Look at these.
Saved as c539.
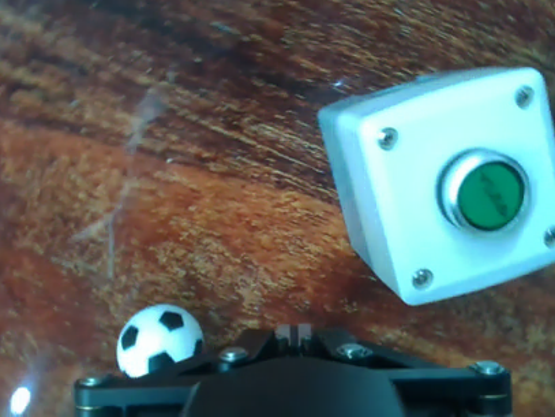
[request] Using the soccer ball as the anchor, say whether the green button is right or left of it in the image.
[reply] Right
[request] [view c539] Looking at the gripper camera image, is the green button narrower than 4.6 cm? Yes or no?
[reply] Yes
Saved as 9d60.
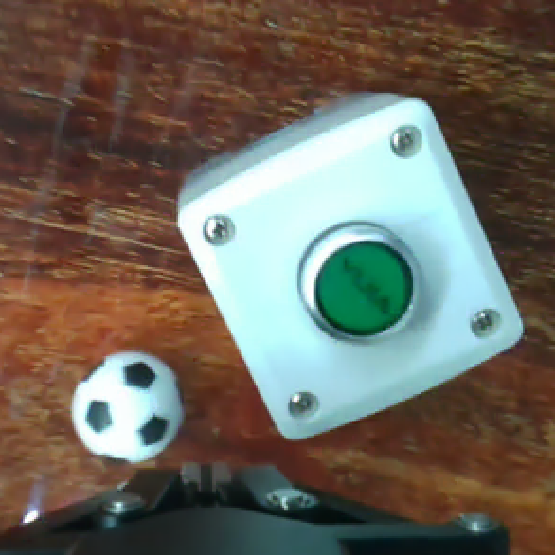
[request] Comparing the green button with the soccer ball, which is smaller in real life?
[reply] The green button
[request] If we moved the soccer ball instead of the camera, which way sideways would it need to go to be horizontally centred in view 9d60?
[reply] Right
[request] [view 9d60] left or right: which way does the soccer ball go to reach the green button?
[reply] Right
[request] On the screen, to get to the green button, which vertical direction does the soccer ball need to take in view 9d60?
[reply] Up
